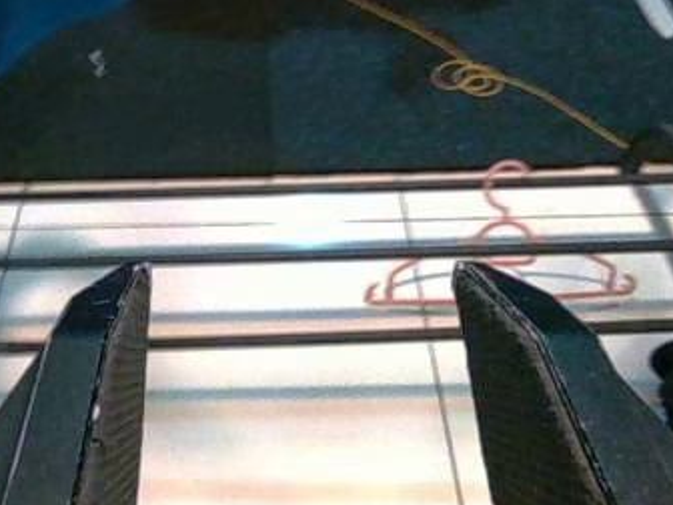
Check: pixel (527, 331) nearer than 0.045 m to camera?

No

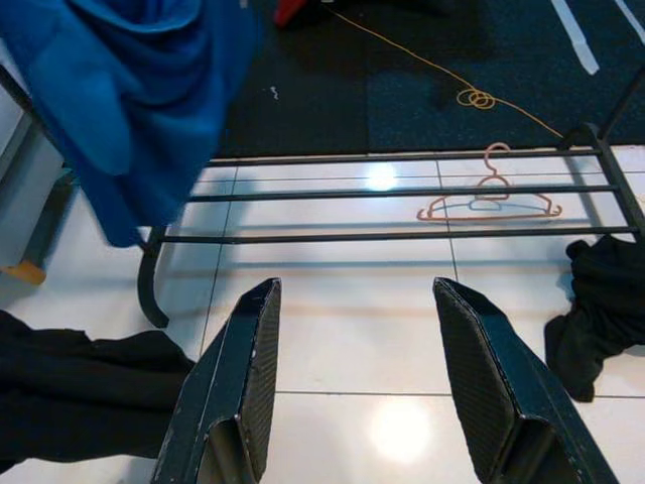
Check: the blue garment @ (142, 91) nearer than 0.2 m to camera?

No

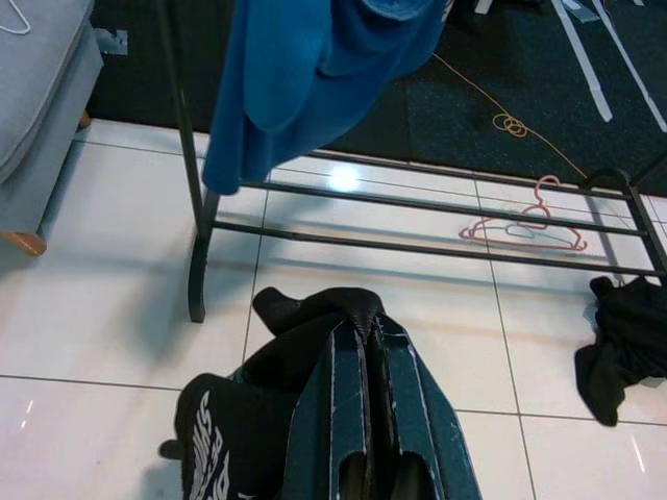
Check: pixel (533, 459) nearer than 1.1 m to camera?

Yes

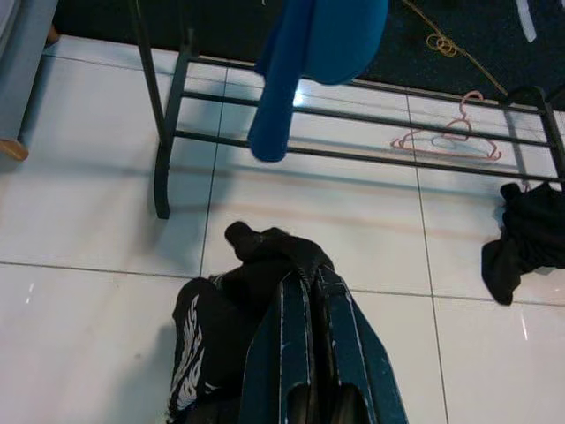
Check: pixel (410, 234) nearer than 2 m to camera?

Yes

